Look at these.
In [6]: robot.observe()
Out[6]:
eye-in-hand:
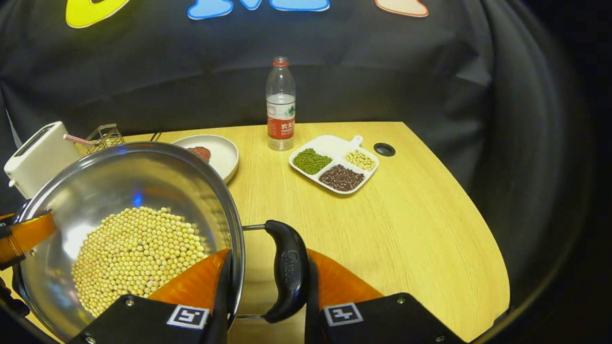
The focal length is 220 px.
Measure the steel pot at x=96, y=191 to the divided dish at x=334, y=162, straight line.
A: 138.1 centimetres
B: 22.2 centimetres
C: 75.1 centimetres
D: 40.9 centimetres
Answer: D: 40.9 centimetres
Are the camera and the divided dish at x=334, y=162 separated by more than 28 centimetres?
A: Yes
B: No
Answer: A: Yes
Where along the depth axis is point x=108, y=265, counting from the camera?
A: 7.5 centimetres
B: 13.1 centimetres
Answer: B: 13.1 centimetres
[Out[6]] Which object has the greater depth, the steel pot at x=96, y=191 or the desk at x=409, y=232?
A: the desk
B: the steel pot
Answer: A: the desk
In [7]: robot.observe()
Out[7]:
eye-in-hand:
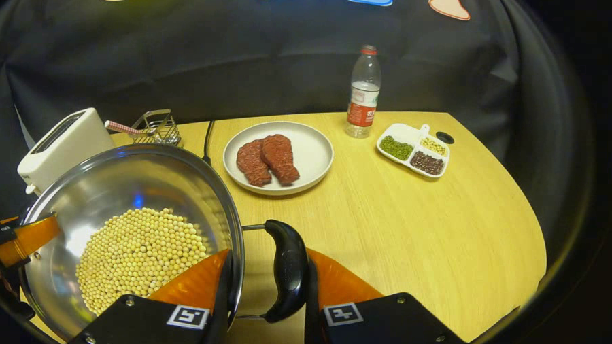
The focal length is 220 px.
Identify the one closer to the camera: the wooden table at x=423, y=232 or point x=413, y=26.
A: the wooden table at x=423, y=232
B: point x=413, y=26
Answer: A: the wooden table at x=423, y=232
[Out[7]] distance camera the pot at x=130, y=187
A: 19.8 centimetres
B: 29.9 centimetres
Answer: A: 19.8 centimetres
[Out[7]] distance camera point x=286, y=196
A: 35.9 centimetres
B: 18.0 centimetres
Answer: A: 35.9 centimetres
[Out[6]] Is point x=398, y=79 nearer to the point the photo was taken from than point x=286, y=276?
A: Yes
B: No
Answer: B: No
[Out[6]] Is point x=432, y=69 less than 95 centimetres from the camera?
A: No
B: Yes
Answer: B: Yes
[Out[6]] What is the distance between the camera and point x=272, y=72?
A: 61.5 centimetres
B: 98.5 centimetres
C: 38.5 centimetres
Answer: C: 38.5 centimetres
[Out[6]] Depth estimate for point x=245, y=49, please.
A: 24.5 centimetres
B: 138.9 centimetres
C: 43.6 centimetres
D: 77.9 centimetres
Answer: C: 43.6 centimetres
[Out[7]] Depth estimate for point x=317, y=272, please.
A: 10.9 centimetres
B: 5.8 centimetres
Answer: A: 10.9 centimetres
